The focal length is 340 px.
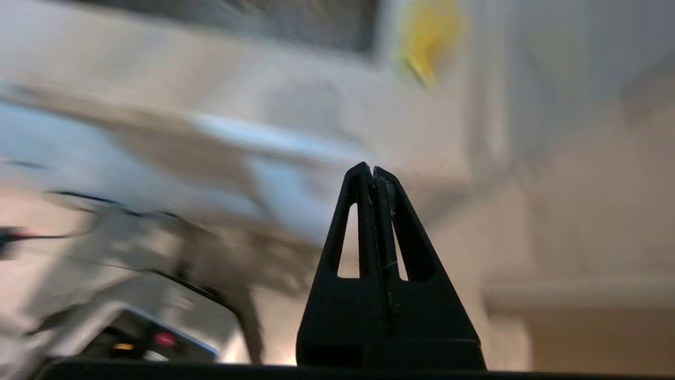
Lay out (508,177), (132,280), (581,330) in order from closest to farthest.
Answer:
(508,177)
(581,330)
(132,280)

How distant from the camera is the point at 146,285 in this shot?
1018 mm

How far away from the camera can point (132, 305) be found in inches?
38.34

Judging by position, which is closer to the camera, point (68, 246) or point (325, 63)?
point (325, 63)

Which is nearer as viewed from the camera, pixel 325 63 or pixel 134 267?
pixel 325 63

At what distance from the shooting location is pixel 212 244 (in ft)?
3.407

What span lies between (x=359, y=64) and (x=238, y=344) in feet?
2.977

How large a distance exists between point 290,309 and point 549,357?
0.727 meters

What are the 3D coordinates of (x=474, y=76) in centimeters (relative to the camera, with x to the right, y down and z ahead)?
(13.5, -11.4, 34.1)

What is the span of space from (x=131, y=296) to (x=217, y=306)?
0.246 m

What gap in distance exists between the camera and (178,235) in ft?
3.419

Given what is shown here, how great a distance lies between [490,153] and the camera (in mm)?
285

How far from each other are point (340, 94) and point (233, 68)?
0.107 meters

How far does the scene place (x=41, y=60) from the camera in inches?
12.43

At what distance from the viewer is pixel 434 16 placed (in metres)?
0.344

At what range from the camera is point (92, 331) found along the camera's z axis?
889mm

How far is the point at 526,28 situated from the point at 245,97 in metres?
0.258

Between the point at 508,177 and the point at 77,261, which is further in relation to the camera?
the point at 77,261

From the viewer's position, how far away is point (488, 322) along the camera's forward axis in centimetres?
98.0

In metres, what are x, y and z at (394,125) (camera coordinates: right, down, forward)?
(0.052, -0.061, 0.320)

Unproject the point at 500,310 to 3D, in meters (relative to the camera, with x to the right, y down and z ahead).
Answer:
(0.435, 0.324, 0.921)

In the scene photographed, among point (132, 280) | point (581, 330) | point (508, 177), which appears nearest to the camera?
point (508, 177)

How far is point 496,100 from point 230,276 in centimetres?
92.4
